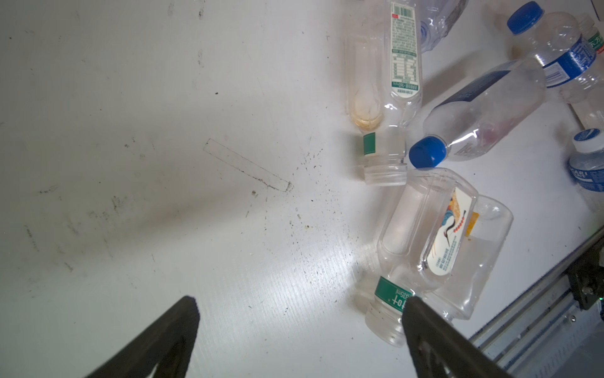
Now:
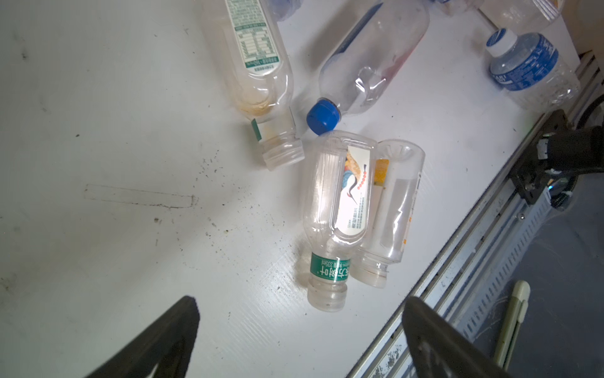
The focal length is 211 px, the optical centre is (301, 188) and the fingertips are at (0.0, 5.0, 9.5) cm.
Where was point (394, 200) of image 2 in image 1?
[476, 255]
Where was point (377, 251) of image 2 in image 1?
[451, 300]
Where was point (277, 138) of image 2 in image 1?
[385, 157]
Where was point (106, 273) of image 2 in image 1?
[197, 225]
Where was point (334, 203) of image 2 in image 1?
[431, 237]
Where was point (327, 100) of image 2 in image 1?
[437, 139]
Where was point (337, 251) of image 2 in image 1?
[417, 285]
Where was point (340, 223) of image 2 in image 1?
[431, 259]
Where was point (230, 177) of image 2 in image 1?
[325, 178]
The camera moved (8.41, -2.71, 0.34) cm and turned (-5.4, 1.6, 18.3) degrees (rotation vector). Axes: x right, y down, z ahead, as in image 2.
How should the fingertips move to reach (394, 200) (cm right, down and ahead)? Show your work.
Match in image 1: (476, 255)
Lens distortion: small
Corrected for the turn = (476, 255) rotated by (5.4, -1.6, -18.3) degrees = (473, 178)
Disparity in x = 473 - 394 = 79 px
Pixels from centre = 473 - 301 = 172 px
Depth = (focal length × move right - pixels from centre × move ahead) / disparity = (211 × 8.41 - 172 × 0.34) / 79 = (1774.51 - 58.48) / 79 = 1716.03 / 79 = 21.7 cm
Right of the camera = (x - centre x) × depth / focal length = (394 - 301) × 21.7 / 211 = 9.6 cm
Down from the camera = (y - centre y) × depth / focal length = (200 - 188) × 21.7 / 211 = 1.2 cm
Offset = (right, down, depth) - fingertips = (9.6, 1.2, 21.7) - (0.0, 5.0, 9.5) = (9.6, -3.8, 12.2) cm
Between the fingers? no
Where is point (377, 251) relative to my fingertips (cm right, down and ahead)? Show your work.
Match in image 1: (451, 300)
Lens distortion: small
Corrected for the turn = (451, 300) rotated by (5.4, -1.6, -18.3) degrees = (461, 226)
Disparity in x = 461 - 377 = 84 px
Pixels from centre = 461 - 301 = 160 px
Depth = (focal length × move right - pixels from centre × move ahead) / disparity = (211 × 8.41 - 160 × 0.34) / 84 = (1774.51 - 54.4) / 84 = 1720.11 / 84 = 20.5 cm
Right of the camera ≈ 7.4 cm
Down from the camera ≈ 5.8 cm
Offset = (right, down, depth) - fingertips = (7.4, 5.8, 20.5) - (0.0, 5.0, 9.5) = (7.4, 0.8, 11.0) cm
Between the fingers? no
